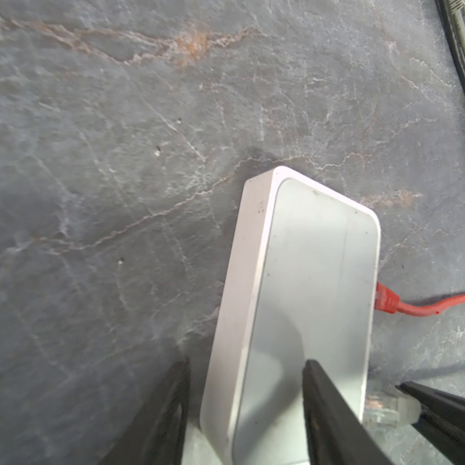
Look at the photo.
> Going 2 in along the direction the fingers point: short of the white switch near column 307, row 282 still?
no
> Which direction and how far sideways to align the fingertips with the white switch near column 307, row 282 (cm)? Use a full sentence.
The side-to-side move that centers the gripper on the white switch near column 307, row 282 is 2.8 cm right.
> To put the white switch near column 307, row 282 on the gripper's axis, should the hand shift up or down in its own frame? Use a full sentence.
In the tool frame, pointing straight at the white switch near column 307, row 282 requires the gripper to move up.
